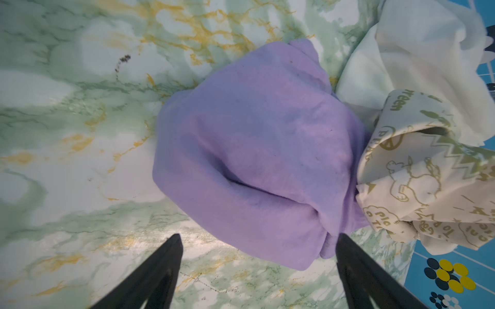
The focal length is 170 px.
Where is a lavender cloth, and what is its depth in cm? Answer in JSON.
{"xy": [260, 147], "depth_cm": 13.7}
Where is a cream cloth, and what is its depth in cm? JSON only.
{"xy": [425, 196], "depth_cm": 16.9}
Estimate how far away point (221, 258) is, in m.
0.212
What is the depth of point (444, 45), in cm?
20.0
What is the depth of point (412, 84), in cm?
24.4
